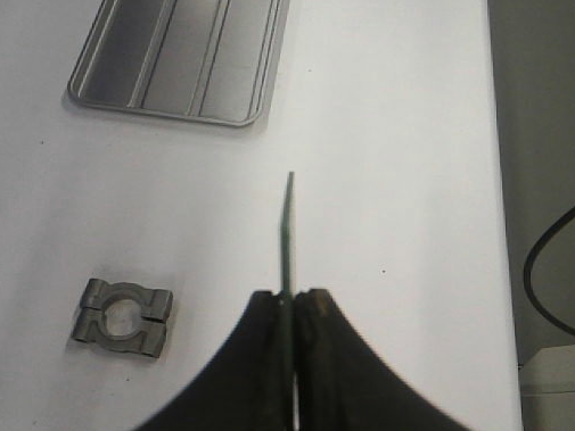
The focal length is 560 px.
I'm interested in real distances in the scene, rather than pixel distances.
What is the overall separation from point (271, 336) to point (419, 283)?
0.275 meters

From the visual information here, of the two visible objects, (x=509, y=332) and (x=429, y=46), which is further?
(x=429, y=46)

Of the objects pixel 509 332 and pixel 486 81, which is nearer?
pixel 509 332

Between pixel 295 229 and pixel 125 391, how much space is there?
0.472 ft

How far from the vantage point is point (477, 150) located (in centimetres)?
41.1

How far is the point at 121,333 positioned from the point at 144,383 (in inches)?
1.28

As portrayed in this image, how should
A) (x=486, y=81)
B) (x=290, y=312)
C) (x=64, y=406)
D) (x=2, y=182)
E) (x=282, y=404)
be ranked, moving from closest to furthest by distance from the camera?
(x=282, y=404), (x=290, y=312), (x=64, y=406), (x=2, y=182), (x=486, y=81)

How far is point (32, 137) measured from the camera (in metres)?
0.401

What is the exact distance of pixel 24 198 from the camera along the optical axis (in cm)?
37.8

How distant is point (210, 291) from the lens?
354 mm

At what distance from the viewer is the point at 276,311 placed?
11.3 centimetres

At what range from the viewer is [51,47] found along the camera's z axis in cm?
44.1

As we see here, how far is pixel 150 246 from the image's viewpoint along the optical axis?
366 mm

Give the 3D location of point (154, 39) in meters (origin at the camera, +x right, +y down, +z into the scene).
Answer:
(-0.107, -0.141, 0.446)

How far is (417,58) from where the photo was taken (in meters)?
0.451

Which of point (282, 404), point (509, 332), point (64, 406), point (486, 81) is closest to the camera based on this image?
point (282, 404)

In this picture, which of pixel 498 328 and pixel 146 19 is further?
pixel 146 19

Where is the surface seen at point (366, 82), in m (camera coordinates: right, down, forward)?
(0.062, -0.105, 0.437)

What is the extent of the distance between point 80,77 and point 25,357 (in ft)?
0.682

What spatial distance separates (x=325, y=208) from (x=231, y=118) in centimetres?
9.9

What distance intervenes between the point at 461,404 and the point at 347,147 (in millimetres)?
187

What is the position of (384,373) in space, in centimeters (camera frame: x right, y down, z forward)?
(1.5, 2.4, 8.6)

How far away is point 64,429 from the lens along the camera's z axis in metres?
0.314
